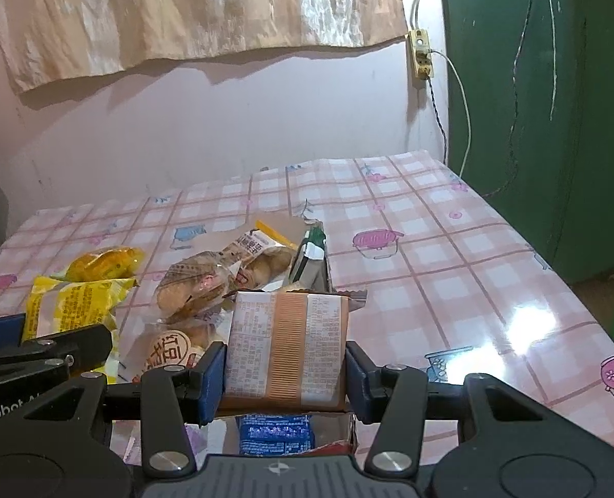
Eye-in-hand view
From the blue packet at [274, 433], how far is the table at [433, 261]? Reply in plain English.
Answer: Roughly 27.1 cm in a straight line.
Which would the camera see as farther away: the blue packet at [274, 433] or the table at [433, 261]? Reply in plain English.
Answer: The table is further away.
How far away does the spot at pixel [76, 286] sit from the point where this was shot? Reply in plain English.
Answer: 17.2 cm, roughly.
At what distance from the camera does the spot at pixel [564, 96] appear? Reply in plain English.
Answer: Approximately 56.0 cm.
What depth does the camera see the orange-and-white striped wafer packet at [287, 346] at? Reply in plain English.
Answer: The depth is 12.4 cm.
